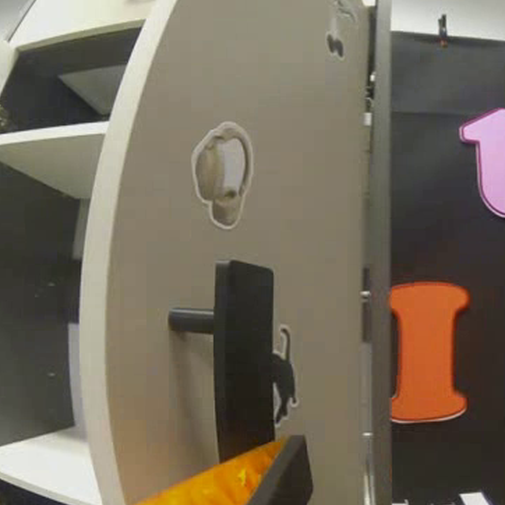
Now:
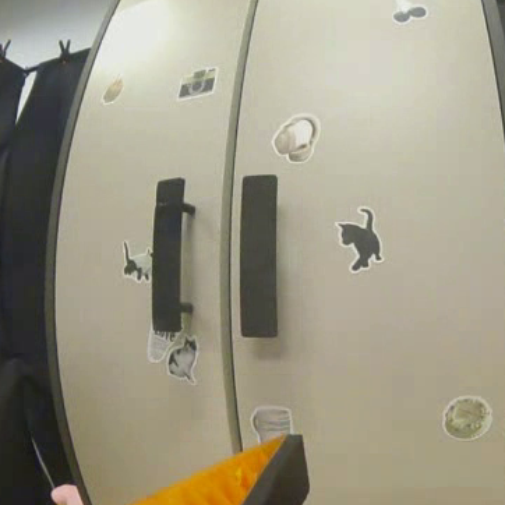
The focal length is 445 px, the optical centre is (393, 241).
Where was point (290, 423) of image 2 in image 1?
out of view
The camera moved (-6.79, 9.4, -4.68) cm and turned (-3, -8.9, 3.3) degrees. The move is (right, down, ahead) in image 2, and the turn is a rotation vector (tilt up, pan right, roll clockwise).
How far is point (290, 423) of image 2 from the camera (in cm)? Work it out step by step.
In image 1: out of view, so can't triangulate
Depth by eye ≈ 36.4 cm
